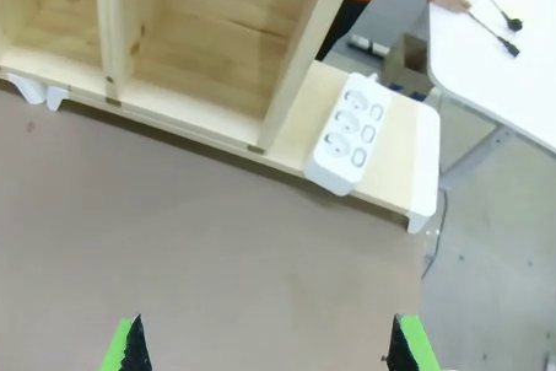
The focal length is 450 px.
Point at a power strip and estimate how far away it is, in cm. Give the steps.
Position in the image: (351, 129)
Opposite edges: (326, 122), (375, 144)
Span in pixels = √((375 − 326)² + (144 − 122)²) = 54 px
True span ≈ 7.0 cm
Depth = focal length × true span / span in pixels = 450 × 7.0 / 54 = 58.3 cm
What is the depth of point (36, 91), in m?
0.555
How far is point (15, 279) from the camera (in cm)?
47.7
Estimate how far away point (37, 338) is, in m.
0.458
